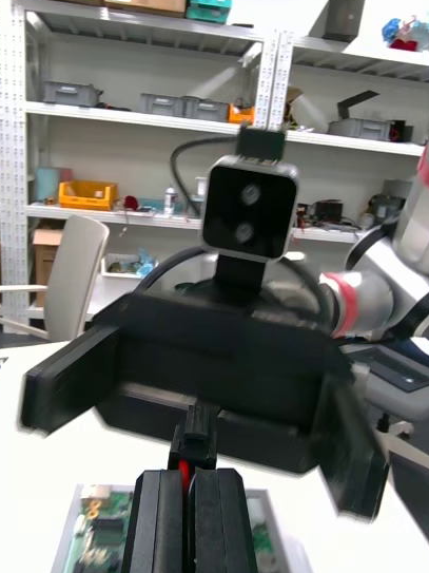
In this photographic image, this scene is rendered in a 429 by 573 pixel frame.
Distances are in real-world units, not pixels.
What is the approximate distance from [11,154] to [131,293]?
8.332 feet

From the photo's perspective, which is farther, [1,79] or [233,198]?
[1,79]

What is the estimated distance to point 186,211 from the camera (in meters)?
2.77

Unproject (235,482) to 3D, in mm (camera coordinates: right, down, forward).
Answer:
(5, 48, 100)

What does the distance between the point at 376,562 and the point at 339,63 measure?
2969mm

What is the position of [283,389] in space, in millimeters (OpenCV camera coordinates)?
(28, 43, 172)

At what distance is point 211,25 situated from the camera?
230.7 cm

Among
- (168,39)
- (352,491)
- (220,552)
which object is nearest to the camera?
(220,552)

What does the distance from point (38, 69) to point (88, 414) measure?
2.54 m

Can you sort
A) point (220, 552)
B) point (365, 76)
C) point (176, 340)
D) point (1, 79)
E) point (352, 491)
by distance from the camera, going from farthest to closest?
point (365, 76) > point (1, 79) > point (176, 340) > point (352, 491) > point (220, 552)

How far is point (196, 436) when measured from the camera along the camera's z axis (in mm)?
116

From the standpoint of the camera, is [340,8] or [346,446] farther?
[340,8]

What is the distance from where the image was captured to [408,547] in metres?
0.55

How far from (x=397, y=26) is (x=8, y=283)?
2.87 metres

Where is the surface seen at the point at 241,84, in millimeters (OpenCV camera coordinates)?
(186, -1378, 2851)

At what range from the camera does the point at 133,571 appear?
0.246 feet

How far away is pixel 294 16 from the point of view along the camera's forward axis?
2.63 m

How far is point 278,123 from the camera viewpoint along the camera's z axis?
254.7 centimetres

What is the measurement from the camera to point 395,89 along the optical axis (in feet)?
9.82

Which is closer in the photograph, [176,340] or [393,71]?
[176,340]

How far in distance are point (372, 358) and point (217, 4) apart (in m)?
1.98

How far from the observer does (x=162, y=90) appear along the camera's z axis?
279.4cm

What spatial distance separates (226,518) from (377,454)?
2.25 inches
